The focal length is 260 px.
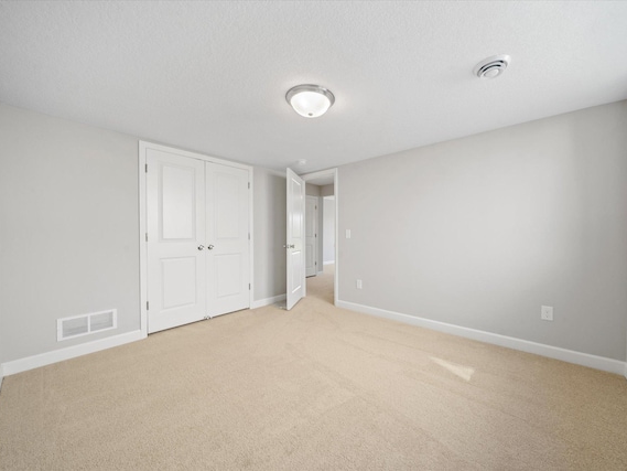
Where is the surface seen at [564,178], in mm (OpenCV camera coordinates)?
(2198, -499, 2143)

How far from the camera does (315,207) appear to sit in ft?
22.4

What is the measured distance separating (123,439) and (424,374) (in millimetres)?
1982

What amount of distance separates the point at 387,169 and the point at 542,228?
1784 millimetres

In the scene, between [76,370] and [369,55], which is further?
[76,370]

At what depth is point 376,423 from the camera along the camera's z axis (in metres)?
1.50

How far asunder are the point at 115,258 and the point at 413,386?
9.84 feet

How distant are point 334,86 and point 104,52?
1370 millimetres

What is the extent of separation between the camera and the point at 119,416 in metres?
1.66

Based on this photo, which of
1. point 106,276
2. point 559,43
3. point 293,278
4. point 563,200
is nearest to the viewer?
point 559,43

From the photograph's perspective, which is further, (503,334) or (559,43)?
(503,334)

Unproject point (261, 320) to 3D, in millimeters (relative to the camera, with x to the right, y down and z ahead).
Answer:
(-648, 1096, 3405)

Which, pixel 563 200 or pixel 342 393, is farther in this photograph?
pixel 563 200

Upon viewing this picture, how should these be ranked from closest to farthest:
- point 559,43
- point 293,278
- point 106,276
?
point 559,43 → point 106,276 → point 293,278

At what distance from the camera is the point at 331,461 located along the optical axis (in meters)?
1.26

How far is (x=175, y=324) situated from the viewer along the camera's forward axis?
10.5ft

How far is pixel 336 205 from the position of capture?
3.94 meters

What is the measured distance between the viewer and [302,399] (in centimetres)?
174

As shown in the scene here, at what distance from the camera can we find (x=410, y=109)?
2.14 meters

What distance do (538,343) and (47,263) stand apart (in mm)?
4442

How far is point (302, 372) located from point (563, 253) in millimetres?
2462

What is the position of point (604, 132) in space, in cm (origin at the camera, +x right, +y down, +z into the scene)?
(236, -83, 197)

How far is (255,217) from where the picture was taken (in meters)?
4.05
